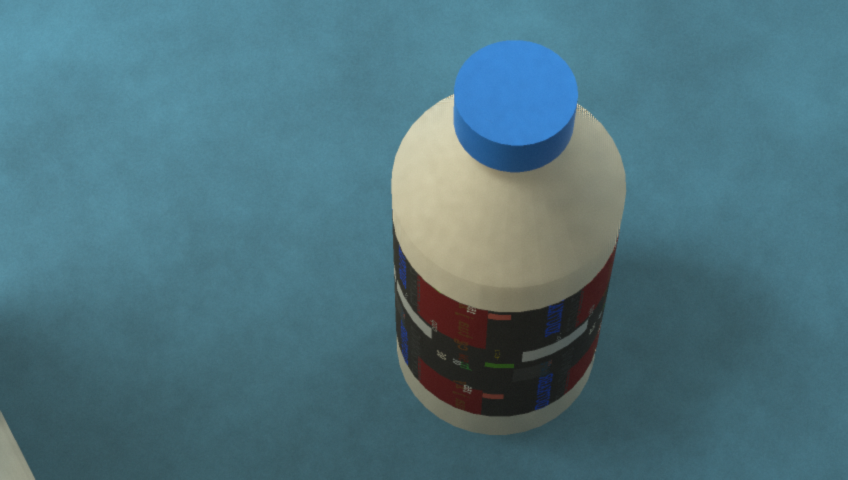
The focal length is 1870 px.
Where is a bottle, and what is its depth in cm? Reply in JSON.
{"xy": [504, 242], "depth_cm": 47.1}
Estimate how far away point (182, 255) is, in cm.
59.7
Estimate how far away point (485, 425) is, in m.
0.562
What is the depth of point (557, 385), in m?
0.546
